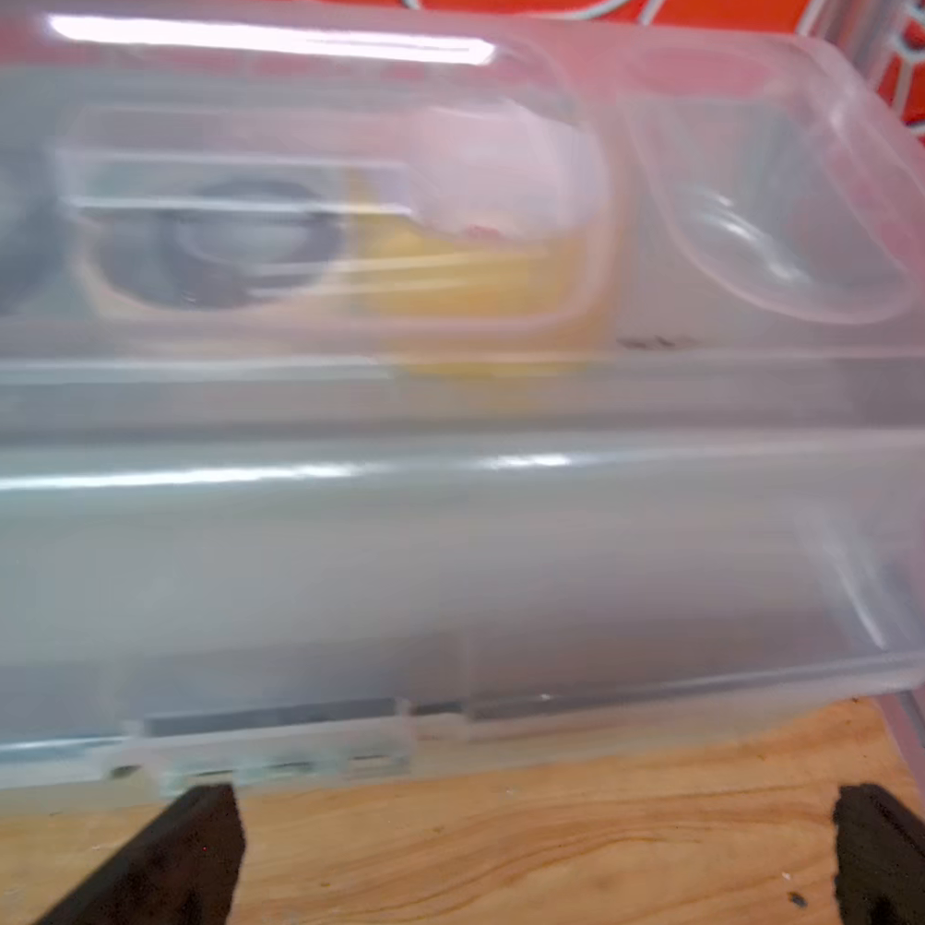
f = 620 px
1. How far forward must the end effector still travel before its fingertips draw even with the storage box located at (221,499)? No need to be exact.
35mm
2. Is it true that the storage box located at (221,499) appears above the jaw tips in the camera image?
yes
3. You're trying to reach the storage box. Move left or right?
left
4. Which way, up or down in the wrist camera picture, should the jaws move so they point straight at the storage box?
up
